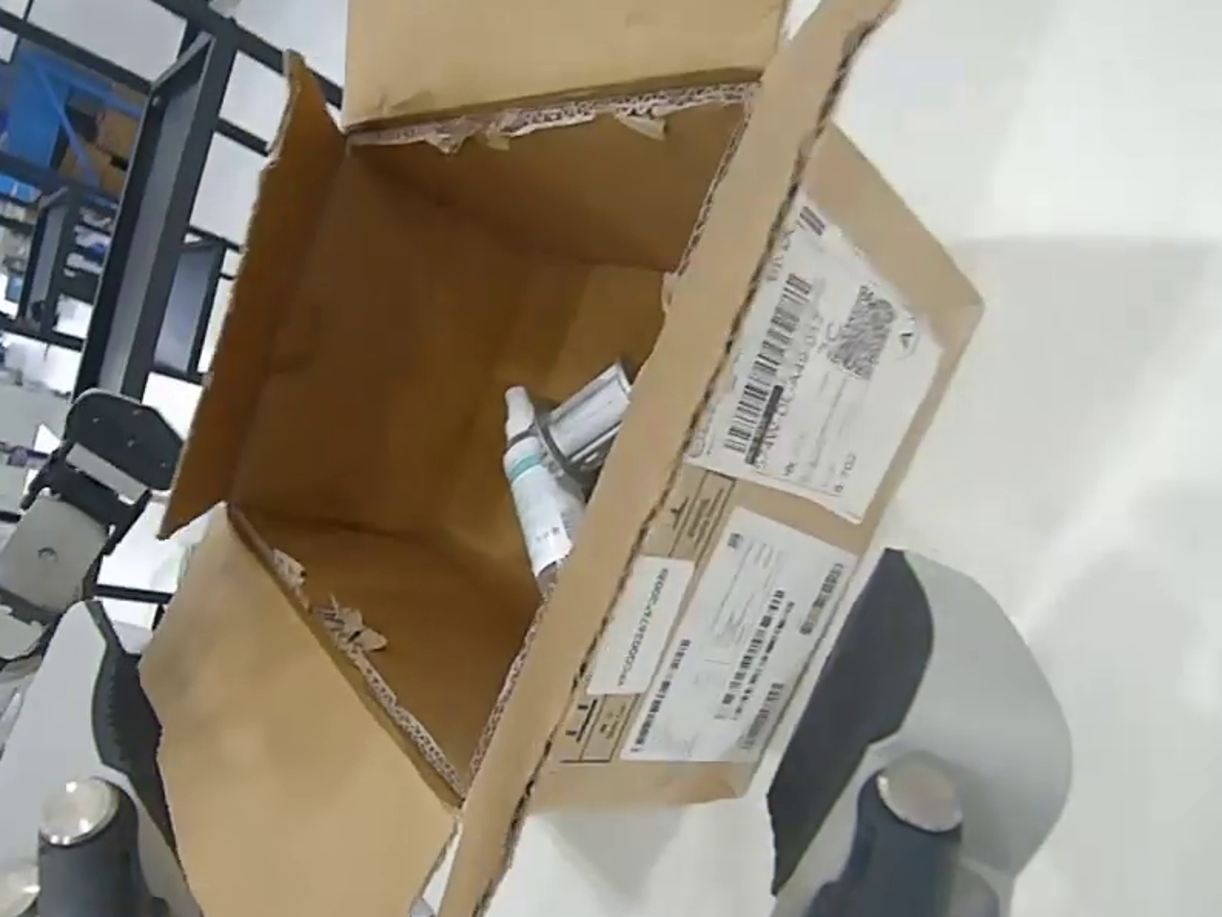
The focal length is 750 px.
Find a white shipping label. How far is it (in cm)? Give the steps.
Location: (832, 359)
Edge pixels: (779, 487), (873, 269)
Size in pixels = √((873 − 779)² + (487 − 269)²) = 237 px
Actual size ≈ 8.0 cm
Distance = focal length × actual size / size in pixels = 750 × 8.0 / 237 = 25.3 cm
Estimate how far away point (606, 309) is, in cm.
46.3
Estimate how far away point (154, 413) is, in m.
0.353
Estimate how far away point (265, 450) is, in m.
0.463
